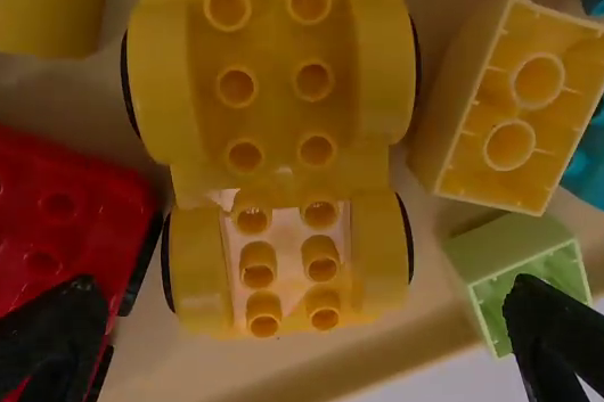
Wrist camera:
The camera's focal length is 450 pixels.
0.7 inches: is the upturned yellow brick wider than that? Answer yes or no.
yes

